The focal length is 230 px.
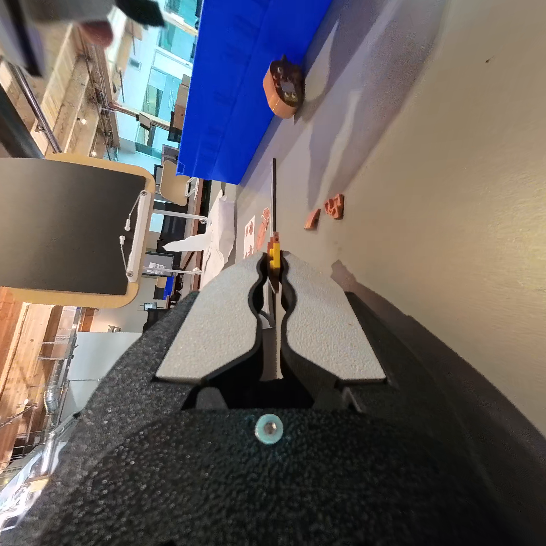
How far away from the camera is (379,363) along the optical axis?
67 millimetres

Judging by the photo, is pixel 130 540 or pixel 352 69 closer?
pixel 130 540

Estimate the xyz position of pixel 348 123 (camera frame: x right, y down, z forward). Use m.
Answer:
(0.053, -0.106, 0.162)

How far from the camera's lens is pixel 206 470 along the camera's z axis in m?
0.043

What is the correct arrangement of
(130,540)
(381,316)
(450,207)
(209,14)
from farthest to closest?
(209,14), (381,316), (450,207), (130,540)

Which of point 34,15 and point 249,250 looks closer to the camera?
point 34,15

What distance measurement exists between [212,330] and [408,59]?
17.1 centimetres

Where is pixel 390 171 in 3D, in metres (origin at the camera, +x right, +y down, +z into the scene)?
(0.064, -0.055, 0.124)

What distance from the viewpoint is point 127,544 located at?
3.6cm

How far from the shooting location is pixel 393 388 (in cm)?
6.1

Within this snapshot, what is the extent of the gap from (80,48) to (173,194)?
601.4cm

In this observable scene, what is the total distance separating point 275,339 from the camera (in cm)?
21.1

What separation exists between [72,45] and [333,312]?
7.723m

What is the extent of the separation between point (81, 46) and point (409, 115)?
7784mm

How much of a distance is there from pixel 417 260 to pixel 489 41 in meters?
0.089

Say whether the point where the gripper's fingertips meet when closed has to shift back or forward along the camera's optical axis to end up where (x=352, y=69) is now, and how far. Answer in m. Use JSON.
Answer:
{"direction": "forward", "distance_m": 0.023}

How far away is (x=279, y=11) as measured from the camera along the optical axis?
20.7 cm

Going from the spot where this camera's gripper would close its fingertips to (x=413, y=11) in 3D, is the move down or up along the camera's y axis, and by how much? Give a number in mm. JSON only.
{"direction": "up", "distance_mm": 132}

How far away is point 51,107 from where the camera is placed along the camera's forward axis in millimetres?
4218

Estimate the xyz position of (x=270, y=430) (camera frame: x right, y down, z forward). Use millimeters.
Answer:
(-1, 35, 51)

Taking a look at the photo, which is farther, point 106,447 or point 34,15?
point 34,15

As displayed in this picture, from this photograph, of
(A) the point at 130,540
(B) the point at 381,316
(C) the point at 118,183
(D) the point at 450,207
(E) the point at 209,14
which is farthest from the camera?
(C) the point at 118,183

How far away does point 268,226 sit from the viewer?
0.838ft

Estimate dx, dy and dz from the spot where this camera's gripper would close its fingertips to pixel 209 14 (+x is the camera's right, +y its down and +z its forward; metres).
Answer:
(-0.055, -0.216, 0.059)

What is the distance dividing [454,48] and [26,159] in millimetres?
762

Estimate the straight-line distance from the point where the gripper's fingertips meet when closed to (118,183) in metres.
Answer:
0.565

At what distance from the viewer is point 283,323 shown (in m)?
0.083
